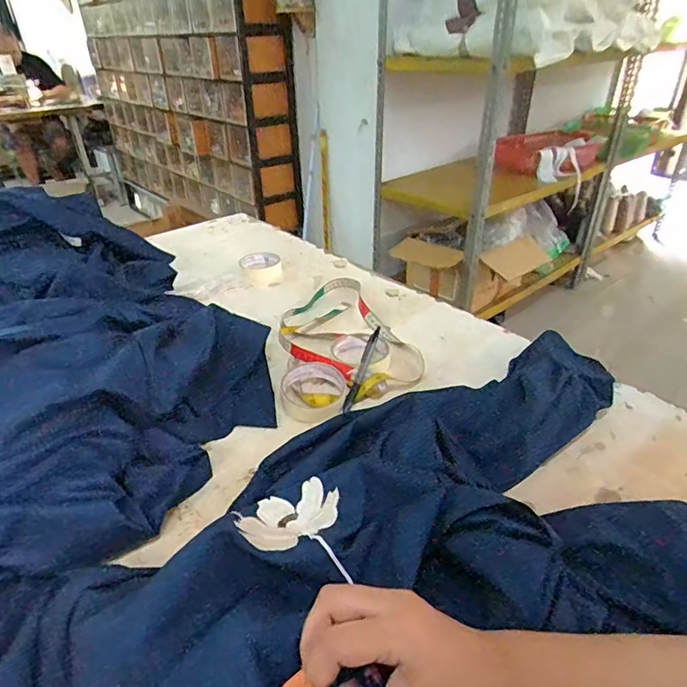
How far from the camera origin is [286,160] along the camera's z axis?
2.275 metres

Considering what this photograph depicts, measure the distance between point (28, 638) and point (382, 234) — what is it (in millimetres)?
1826

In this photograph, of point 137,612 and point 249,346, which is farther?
point 249,346

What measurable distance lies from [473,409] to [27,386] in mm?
467

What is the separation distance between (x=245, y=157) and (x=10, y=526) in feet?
6.719

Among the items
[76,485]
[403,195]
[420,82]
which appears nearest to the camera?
[76,485]

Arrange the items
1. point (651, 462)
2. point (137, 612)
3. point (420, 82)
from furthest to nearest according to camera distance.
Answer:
point (420, 82) > point (651, 462) > point (137, 612)

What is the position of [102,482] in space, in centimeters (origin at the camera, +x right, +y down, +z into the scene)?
(-22.4, 12.9, 45.7)

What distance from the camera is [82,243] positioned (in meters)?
0.838

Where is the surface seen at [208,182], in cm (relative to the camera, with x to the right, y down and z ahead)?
(-71.7, -85.0, 259.6)

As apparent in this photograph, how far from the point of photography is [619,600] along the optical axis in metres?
0.384

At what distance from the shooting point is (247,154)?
2.186 m

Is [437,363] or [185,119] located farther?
[185,119]

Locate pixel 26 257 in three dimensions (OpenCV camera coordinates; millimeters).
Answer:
(-536, -145, 828)

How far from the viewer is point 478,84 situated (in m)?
1.478

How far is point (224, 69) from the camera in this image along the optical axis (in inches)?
81.81

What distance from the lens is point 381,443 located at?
1.588 ft

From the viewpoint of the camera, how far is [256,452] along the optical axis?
56.3 cm

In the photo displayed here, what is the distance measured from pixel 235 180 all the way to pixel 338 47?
2.491 ft

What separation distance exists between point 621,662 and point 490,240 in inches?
67.04

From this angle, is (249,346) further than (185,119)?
No

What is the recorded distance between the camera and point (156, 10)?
2.320 metres

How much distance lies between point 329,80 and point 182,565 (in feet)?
6.572
